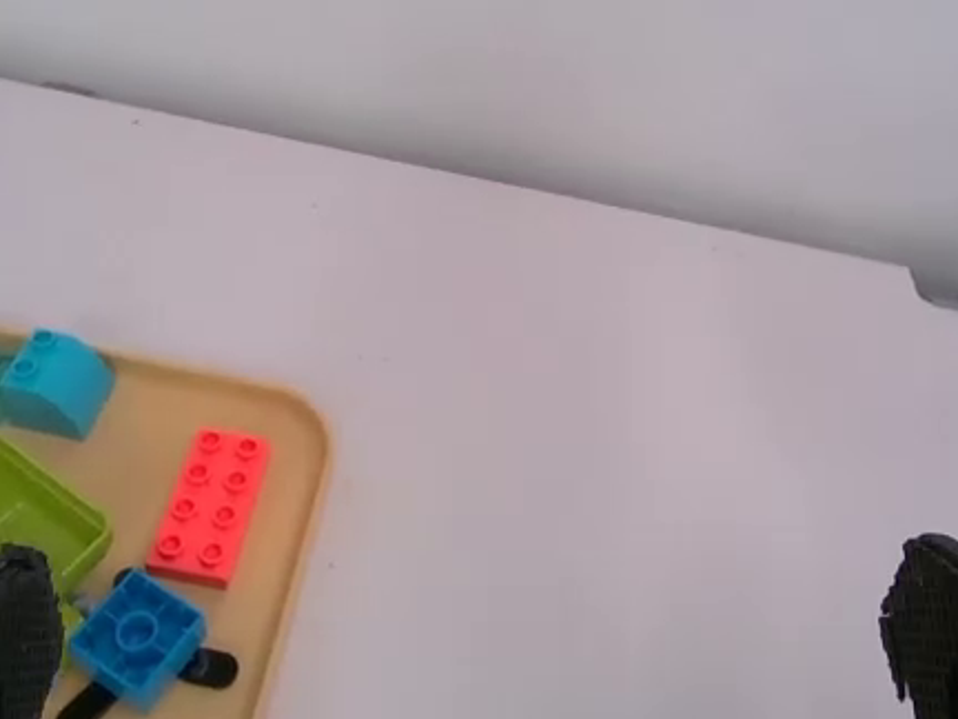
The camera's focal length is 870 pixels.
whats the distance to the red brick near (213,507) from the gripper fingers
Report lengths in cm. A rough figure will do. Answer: 28
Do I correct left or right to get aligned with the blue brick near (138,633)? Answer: left
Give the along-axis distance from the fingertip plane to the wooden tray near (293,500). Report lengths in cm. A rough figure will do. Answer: 21
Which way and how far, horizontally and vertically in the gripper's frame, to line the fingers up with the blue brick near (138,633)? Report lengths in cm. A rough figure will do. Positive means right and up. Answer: -11, -17
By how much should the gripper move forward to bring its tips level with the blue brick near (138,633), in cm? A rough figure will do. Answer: 14
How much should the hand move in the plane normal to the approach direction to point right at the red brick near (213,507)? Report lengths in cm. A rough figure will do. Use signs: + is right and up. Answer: -10, -16
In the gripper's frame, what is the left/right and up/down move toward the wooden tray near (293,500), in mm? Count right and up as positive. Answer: -75, -172
